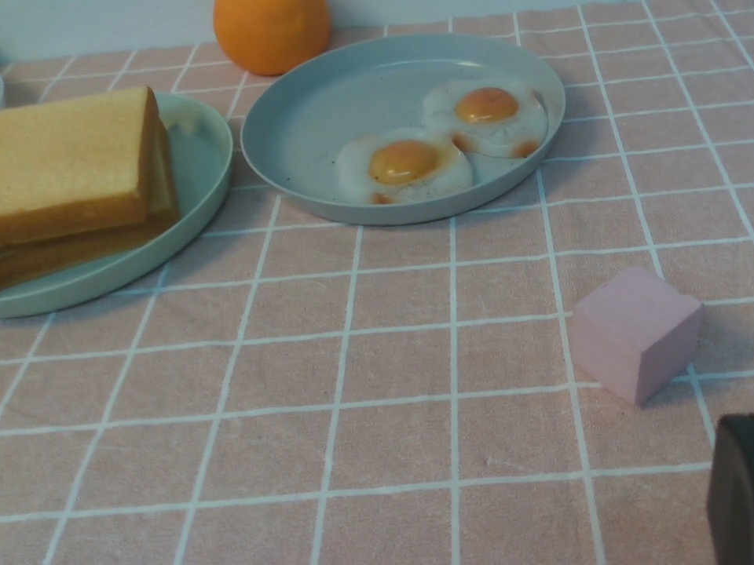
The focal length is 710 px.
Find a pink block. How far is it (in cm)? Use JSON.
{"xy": [635, 333], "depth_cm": 25.7}
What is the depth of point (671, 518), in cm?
24.5
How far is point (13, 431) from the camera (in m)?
0.294
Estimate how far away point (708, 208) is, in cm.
36.0
